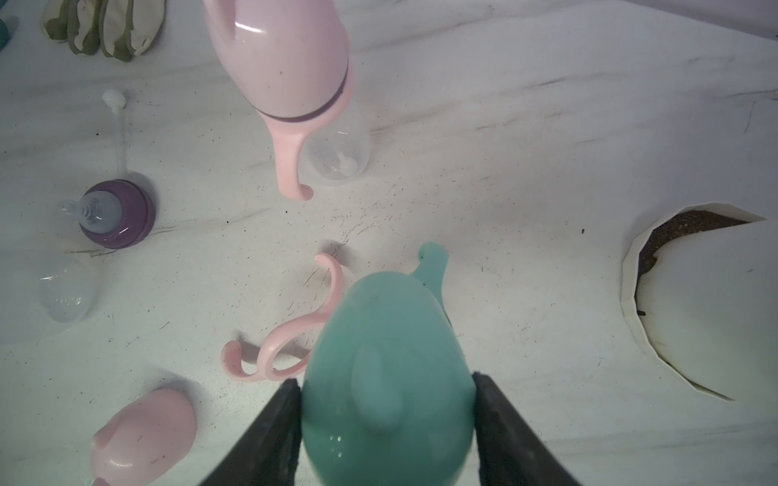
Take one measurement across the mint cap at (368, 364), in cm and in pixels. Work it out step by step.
Actual size: about 5.2 cm
Endpoints: (308, 364), (466, 364)
Size in pixels = 466 - 308 = 158 px
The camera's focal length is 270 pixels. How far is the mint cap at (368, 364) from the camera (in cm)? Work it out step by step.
Distance from the camera = focal length * actual size / size in pixels = 270 * 5.2 / 158 = 8.9 cm
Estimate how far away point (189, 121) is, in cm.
30.9
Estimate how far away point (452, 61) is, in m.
0.31
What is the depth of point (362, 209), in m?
0.29
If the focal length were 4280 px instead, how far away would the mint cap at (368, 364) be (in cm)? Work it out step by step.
Distance from the camera = focal length * actual size / size in pixels = 4280 * 5.2 / 158 = 140.9 cm
